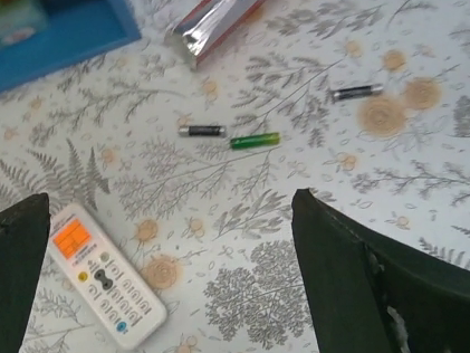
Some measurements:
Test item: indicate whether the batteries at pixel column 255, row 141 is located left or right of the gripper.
right
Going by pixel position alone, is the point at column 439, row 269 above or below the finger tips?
below
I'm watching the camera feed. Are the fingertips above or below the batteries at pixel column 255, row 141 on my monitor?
below
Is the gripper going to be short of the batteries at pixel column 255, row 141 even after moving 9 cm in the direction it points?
yes
